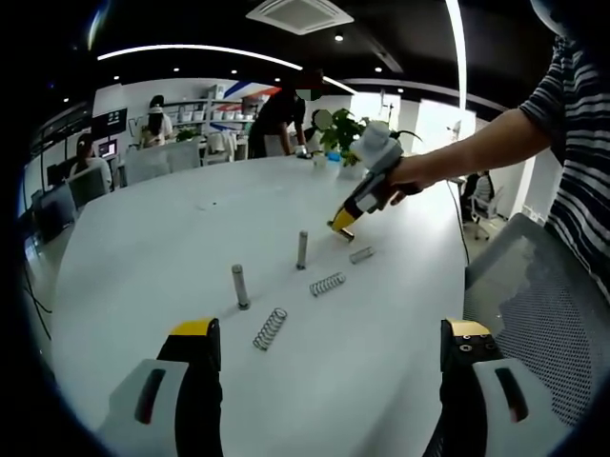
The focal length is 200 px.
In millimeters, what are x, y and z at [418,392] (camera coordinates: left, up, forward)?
(-96, -157, 135)

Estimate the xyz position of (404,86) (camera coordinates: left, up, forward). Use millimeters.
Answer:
(-1793, 3206, 3219)

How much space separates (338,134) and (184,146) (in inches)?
32.47

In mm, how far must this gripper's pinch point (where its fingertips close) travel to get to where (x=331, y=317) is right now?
115

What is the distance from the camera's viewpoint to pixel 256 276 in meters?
0.27

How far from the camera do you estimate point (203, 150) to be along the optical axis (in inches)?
89.50

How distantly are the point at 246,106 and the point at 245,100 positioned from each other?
13.2 cm

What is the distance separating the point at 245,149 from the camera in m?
2.67

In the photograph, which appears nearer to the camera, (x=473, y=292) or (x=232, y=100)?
(x=473, y=292)

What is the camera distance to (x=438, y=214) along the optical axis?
2.092 feet

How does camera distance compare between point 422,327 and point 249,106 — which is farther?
point 249,106

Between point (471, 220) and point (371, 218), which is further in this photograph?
point (471, 220)

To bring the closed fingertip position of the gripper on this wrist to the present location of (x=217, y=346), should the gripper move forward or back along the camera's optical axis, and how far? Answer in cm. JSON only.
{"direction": "back", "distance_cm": 3.3}

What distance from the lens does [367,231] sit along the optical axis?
1.438 ft

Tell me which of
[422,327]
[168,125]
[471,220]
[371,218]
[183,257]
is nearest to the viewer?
[422,327]

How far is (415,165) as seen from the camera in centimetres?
28.8

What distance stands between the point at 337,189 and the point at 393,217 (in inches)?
9.90

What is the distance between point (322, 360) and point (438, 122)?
4.46 meters

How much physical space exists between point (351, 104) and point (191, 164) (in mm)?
4479

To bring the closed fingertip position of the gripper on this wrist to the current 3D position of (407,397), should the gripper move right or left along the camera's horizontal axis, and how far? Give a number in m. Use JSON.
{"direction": "right", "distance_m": 0.078}

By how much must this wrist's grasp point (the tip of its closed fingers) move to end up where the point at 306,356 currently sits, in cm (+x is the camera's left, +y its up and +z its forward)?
(1.9, -6.3, 5.8)

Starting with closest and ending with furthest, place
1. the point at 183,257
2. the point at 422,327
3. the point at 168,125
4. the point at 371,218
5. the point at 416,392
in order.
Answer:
the point at 416,392 → the point at 422,327 → the point at 183,257 → the point at 371,218 → the point at 168,125

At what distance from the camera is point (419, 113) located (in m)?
3.29

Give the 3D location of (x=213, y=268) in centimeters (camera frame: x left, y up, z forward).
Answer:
(16.3, -5.2, 26.8)

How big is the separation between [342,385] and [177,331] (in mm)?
148

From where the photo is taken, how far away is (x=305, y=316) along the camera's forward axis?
0.722 feet

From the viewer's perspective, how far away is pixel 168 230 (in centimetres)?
33.8
